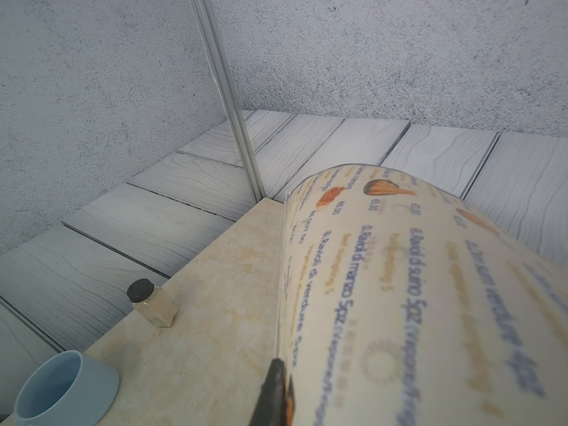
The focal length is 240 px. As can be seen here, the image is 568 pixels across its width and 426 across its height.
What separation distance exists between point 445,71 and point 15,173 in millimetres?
671

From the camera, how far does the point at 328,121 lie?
0.511 metres

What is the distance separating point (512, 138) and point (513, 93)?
0.183 feet

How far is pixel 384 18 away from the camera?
361mm

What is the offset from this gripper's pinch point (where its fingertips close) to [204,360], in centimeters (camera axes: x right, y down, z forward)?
(-14.2, 18.5, 31.6)

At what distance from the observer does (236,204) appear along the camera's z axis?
2.403 feet

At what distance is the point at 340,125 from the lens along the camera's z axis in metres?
0.496

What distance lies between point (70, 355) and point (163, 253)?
245mm

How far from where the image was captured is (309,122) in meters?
0.539

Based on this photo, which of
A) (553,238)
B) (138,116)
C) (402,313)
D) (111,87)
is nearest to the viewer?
(402,313)

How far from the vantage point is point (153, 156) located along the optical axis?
1.782 feet

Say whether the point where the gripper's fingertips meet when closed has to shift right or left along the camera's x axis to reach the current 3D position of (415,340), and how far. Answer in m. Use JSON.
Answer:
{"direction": "right", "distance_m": 0.035}

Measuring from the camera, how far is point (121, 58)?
462 millimetres

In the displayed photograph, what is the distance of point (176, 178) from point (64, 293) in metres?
0.299

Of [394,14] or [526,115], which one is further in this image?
[394,14]

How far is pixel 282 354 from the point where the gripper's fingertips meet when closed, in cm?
0.6

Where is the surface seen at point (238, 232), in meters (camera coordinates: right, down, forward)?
(-0.118, 0.050, 0.624)

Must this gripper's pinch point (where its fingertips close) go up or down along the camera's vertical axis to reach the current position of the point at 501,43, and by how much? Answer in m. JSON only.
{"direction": "up", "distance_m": 0.249}

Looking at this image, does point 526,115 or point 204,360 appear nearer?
point 526,115

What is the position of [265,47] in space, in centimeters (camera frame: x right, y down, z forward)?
(-3.7, -31.5, 51.0)

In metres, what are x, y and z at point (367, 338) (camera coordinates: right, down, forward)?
(0.027, 0.038, 0.075)

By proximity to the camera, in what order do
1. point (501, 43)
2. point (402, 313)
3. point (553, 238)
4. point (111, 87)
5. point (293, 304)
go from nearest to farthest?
point (402, 313), point (293, 304), point (501, 43), point (553, 238), point (111, 87)

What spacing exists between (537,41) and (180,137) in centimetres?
61.2

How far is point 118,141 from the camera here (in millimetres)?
488

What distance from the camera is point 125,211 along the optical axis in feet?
1.700

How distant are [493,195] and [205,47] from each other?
63.4cm

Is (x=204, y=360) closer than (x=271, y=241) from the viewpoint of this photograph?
Yes
